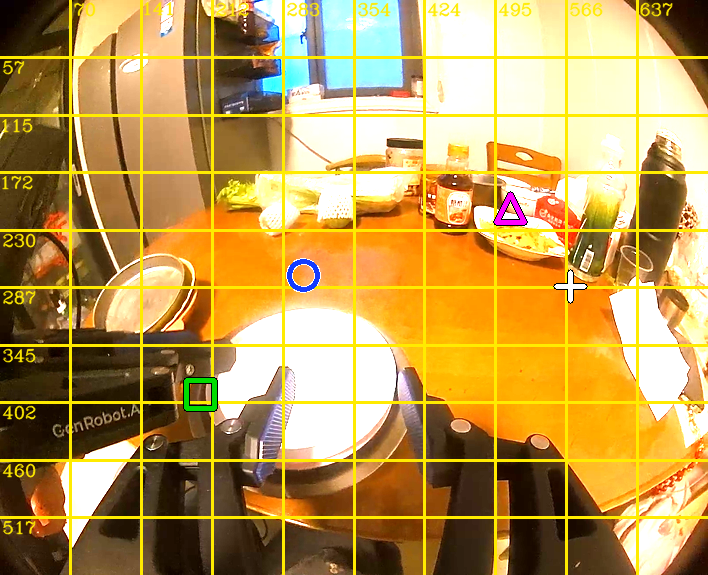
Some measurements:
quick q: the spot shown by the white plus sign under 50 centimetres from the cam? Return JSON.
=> {"result": true}
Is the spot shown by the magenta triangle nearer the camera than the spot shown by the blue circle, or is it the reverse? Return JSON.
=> {"result": "spot shown by the blue circle"}
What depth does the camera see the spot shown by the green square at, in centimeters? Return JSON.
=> {"result_cm": 15.4}
